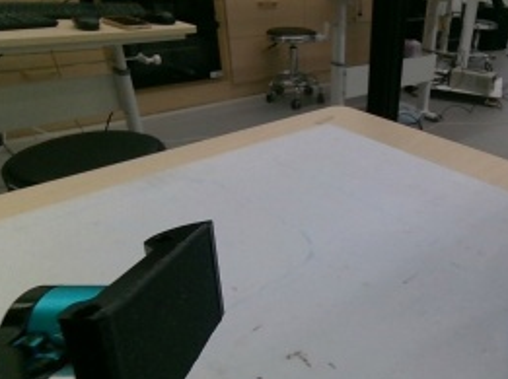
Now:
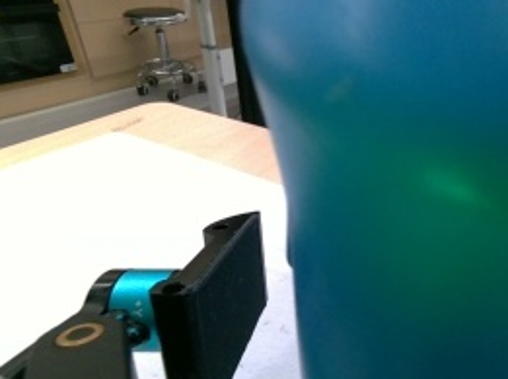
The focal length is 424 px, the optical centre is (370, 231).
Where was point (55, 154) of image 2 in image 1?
[294, 134]
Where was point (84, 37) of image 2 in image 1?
[232, 50]
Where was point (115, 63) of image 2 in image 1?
[252, 72]
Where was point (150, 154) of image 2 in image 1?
[357, 140]
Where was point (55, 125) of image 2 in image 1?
[200, 121]
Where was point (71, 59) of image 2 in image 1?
[219, 67]
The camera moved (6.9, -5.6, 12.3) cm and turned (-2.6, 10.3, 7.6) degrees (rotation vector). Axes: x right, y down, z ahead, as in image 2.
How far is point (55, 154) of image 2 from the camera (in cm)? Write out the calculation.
Match in image 1: (294, 134)
Lens distortion: small
Without the rotation = (294, 134) rotated by (2.6, -10.3, -7.6) degrees = (196, 125)
Parallax in x = 196 - 55 = 141 px
Pixels from centre = 196 - 370 = -174 px
Depth = (focal length × move right - pixels from centre × move ahead) / parallax = (424 × 6.9 - (-174) × 12.3) / 141 = (2925.6 - (-2140.2)) / 141 = 5065.8 / 141 = 35.9 cm
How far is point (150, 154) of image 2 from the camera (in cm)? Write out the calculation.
Match in image 1: (357, 140)
Lens distortion: small
Without the rotation = (357, 140) rotated by (2.6, -10.3, -7.6) degrees = (265, 125)
Parallax in x = 265 - 150 = 115 px
Pixels from centre = 265 - 370 = -105 px
Depth = (focal length × move right - pixels from centre × move ahead) / parallax = (424 × 6.9 - (-105) × 12.3) / 115 = (2925.6 - (-1291.5)) / 115 = 4217.1 / 115 = 36.7 cm
